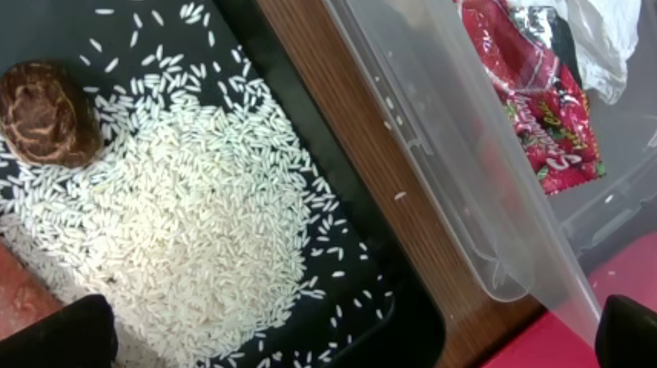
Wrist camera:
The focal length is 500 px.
(1) I'm aiming for the carrot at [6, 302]: left or right from here?
Solution: Left.
(2) Tell me whether the red wrapper sits left of the fingers. Return a boolean.
Solution: False
(3) What's the approach distance from the fingertips to the red wrapper?
Solution: 15.3 cm.
